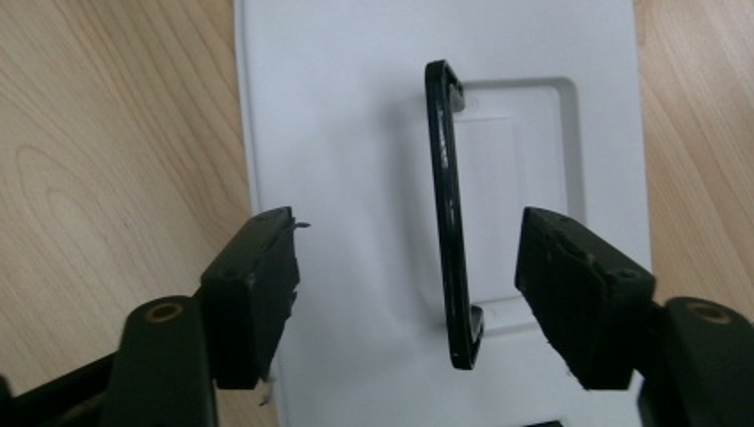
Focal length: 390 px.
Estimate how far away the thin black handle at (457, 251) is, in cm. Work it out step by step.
Physical size ≈ 10.1 cm
Edges: (441, 60), (468, 369)
Apparent size = √((468 - 441)² + (369 - 60)²) = 310 px
Distance = focal length · physical size / apparent size = 390 · 10.1 / 310 = 12.7 cm
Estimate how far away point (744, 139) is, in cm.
21.4
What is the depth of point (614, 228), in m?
0.18
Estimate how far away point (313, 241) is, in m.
0.16
